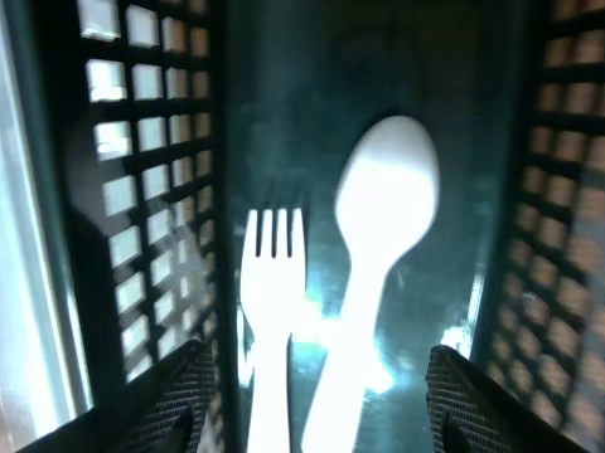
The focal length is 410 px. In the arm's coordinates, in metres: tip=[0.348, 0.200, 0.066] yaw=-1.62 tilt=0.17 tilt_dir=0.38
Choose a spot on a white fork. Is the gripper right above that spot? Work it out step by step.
White fork: at (272, 269)
Where the gripper would land: (330, 265)
Offset right in the picture ≈ -0.023 m
Offset up in the picture ≈ -0.002 m
Picture right, in the arm's axes = (cos(yaw), sin(yaw)) = (cos(-1.62), sin(-1.62)) = (-0.049, -0.999)
Picture up, in the arm's axes = (-sin(yaw), cos(yaw)) = (0.999, -0.049)
Move = offset right × picture right + offset up × picture up = -0.023 × (-0.049, -0.999) + (-0.002) × (0.999, -0.049) = (-0.001, 0.023) m
Goal = tip + move = (0.348, 0.200) + (-0.001, 0.023) = (0.347, 0.223) m
Length of the move = √((-0.001)² + 0.023²) = 0.023 m
Lined up (within 0.02 m)? 0.023 ≥ 0.02, so no
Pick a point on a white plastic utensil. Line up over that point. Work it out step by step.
White plastic utensil: at (401, 150)
Where the gripper would land: (330, 265)
Offset right in the picture ≈ 0.024 m
Offset up in the picture ≈ 0.046 m
Picture right, in the arm's axes = (cos(yaw), sin(yaw)) = (cos(-1.62), sin(-1.62)) = (-0.049, -0.999)
Picture up, in the arm's axes = (-sin(yaw), cos(yaw)) = (0.999, -0.049)
Move = offset right × picture right + offset up × picture up = 0.024 × (-0.049, -0.999) + 0.046 × (0.999, -0.049) = (0.045, -0.026) m
Goal = tip + move = (0.348, 0.200) + (0.045, -0.026) = (0.393, 0.174) m
Length of the move = √(0.045² + (-0.026)²) = 0.052 m
Lined up already (within 0.02 m)? 0.052 ≥ 0.02, so no
